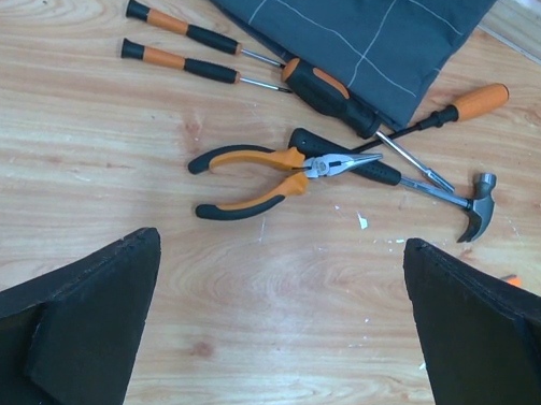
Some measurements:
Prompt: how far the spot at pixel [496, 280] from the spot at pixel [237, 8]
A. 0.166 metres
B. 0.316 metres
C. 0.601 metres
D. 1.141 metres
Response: B

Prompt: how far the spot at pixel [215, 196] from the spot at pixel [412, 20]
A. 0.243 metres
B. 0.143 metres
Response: A

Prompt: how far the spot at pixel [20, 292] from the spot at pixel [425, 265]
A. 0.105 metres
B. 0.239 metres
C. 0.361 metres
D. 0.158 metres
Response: A

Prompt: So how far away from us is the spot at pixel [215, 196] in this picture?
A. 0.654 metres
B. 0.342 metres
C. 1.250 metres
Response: B

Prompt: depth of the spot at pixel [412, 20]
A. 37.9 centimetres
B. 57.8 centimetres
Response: A

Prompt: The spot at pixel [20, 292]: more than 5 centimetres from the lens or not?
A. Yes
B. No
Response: A

